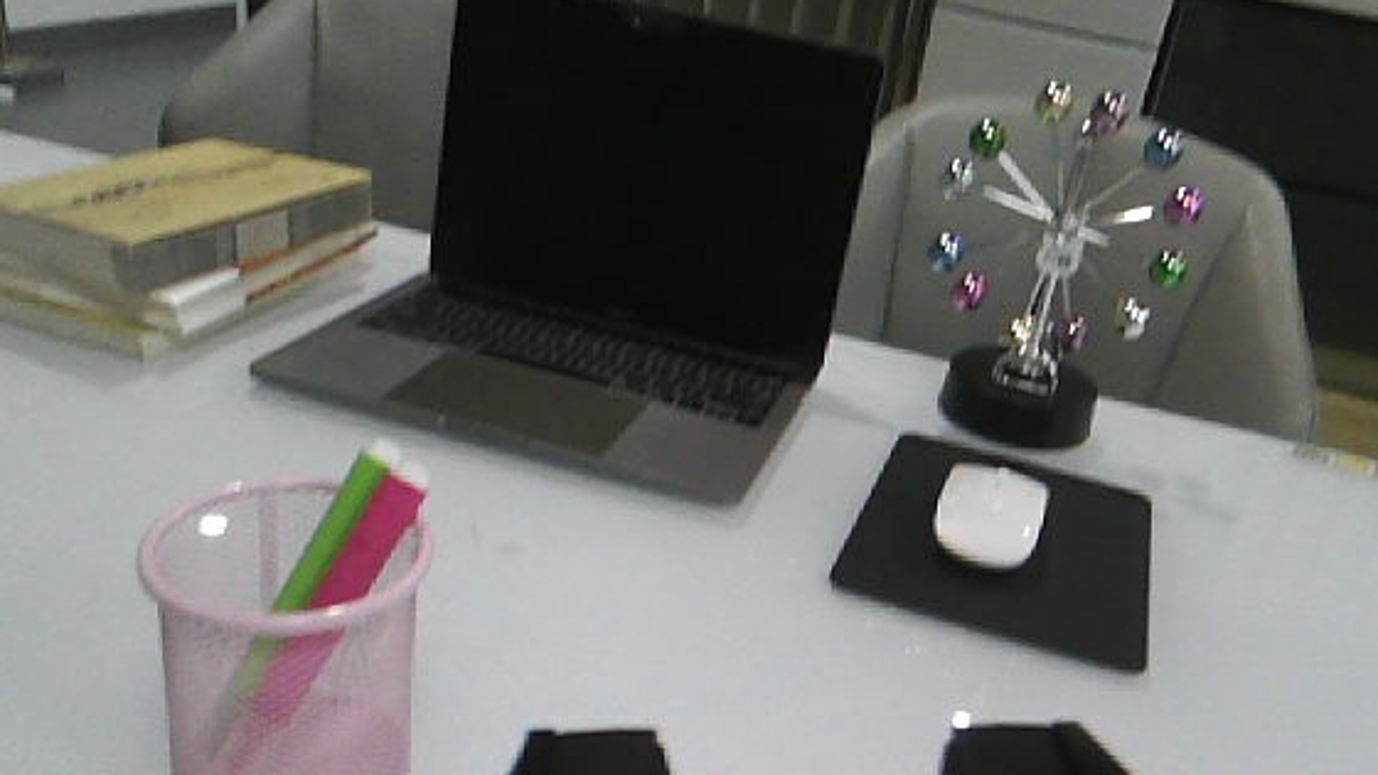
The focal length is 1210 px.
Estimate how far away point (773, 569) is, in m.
0.623
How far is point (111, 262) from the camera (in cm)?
69.7
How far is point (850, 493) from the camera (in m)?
0.713
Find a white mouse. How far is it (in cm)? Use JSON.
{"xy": [990, 512], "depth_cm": 66.5}
